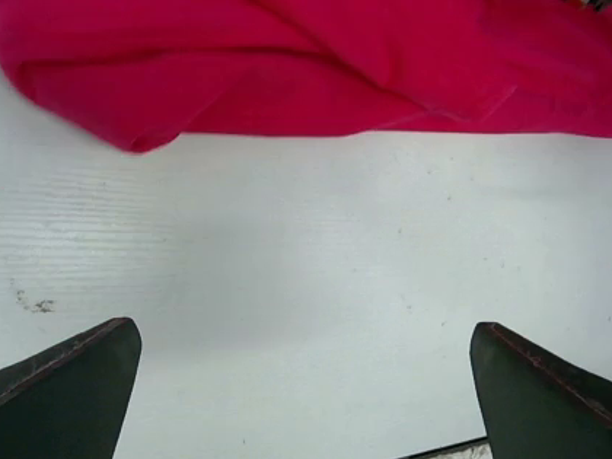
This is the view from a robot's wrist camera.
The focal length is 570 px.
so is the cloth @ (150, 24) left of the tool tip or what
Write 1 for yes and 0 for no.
1

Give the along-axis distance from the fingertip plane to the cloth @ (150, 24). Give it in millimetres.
129 millimetres

